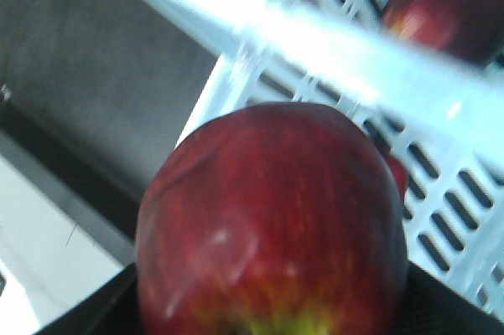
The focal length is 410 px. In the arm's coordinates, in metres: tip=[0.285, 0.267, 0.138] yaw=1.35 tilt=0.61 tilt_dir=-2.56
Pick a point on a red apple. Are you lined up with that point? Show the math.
Red apple: pixel (268, 252)
Where the gripper would land, going straight down: (269, 289)
Gap right in the picture ≈ 0.017 m
Gap up in the picture ≈ 0.015 m
Picture right, in the arm's axes = (cos(yaw), sin(yaw)) = (cos(1.35), sin(1.35)) = (0.219, 0.976)
Picture up, in the arm's axes = (-sin(yaw), cos(yaw)) = (-0.976, 0.219)
Move = gap right * picture right + gap up * picture up = 0.017 * (0.219, 0.976) + 0.015 * (-0.976, 0.219) = (-0.011, 0.020) m
New position = tip + move = (0.285, 0.267) + (-0.011, 0.020) = (0.274, 0.287) m
Length of the move = sqrt((-0.011)^2 + 0.020^2) = 0.023 m
Lined up (within 0.02 m)? 0.023 >= 0.02, so no
